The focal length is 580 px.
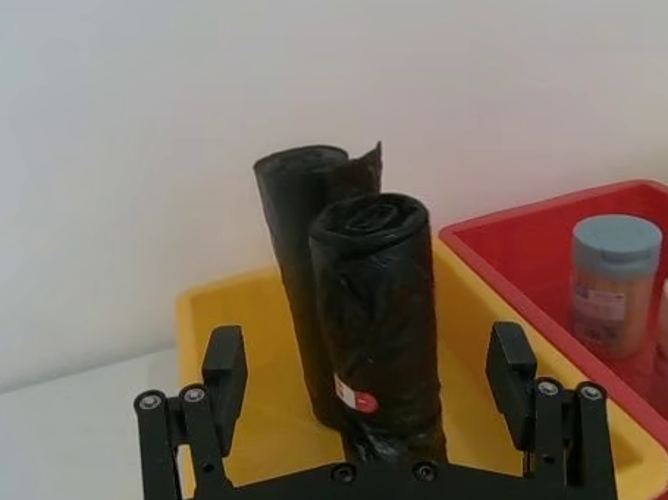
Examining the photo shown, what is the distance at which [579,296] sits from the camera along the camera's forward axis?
35.1cm

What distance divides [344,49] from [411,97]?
6.3 centimetres

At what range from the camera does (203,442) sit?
5.32 inches

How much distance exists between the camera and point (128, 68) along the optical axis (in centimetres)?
38.8

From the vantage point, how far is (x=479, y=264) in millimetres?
354

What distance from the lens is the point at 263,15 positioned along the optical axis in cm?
39.4

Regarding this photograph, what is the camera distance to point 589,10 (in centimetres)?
44.9

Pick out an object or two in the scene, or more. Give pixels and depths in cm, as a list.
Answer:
- garbage bag (375, 318): 20.3 cm

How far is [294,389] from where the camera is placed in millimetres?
383

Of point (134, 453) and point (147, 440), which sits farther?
point (134, 453)

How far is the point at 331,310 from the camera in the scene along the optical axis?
8.22 inches

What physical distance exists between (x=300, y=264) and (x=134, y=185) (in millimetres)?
184

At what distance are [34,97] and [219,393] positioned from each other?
1.018 ft

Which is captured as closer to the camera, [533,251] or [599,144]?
[533,251]

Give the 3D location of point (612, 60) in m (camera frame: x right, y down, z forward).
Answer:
(0.228, -0.154, 0.470)

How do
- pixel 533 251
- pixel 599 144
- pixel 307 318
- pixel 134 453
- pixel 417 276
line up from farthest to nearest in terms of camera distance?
1. pixel 599 144
2. pixel 533 251
3. pixel 134 453
4. pixel 307 318
5. pixel 417 276

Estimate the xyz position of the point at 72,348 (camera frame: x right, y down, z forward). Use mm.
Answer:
(-202, 76, 452)

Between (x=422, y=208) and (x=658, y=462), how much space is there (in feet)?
0.424
